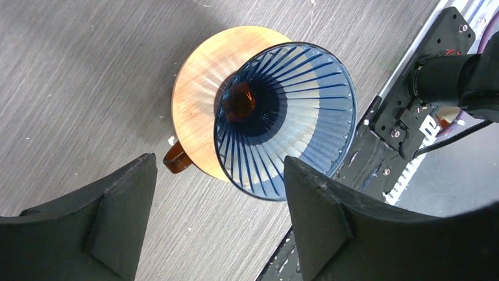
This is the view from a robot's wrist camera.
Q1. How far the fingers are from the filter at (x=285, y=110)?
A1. 0.093 m

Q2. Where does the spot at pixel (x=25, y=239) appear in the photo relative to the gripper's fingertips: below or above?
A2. below

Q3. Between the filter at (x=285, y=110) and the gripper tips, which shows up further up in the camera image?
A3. the filter at (x=285, y=110)

